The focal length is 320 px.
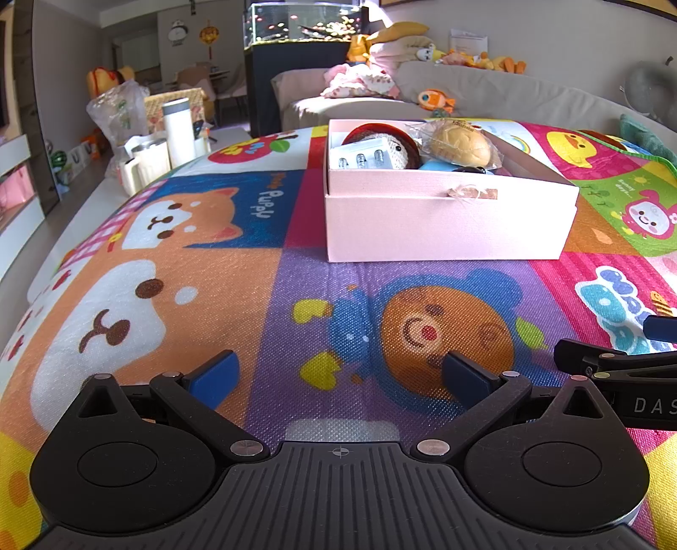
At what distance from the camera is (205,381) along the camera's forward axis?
10.4 cm

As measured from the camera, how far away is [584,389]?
7.0 centimetres

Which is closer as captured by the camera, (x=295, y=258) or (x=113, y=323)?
(x=113, y=323)

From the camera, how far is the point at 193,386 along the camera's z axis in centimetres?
9.5

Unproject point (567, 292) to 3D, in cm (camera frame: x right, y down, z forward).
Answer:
(17.3, 1.0, 19.5)

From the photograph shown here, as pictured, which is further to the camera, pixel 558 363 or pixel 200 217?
pixel 200 217

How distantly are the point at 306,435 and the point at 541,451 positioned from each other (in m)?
0.098

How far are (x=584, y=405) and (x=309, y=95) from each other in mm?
2195

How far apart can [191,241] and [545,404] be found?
0.266 metres

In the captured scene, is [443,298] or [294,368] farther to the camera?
[443,298]

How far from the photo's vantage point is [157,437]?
2.26 inches

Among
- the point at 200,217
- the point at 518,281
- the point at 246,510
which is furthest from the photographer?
the point at 200,217

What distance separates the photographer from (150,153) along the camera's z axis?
1.870 ft

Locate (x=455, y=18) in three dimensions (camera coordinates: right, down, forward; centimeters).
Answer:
(69.2, -156.0, 131.3)

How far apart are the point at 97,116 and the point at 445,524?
1.115 metres

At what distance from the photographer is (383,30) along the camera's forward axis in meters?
1.628

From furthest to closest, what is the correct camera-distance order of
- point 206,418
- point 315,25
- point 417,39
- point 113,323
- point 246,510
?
point 315,25 → point 417,39 → point 113,323 → point 206,418 → point 246,510

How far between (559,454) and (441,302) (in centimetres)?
14.6

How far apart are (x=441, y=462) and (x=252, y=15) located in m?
2.634

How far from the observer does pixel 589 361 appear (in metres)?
0.114

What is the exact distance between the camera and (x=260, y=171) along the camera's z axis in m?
0.383

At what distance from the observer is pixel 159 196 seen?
13.27 inches

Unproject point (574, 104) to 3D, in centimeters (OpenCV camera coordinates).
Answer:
(86.8, -64.6, 79.2)
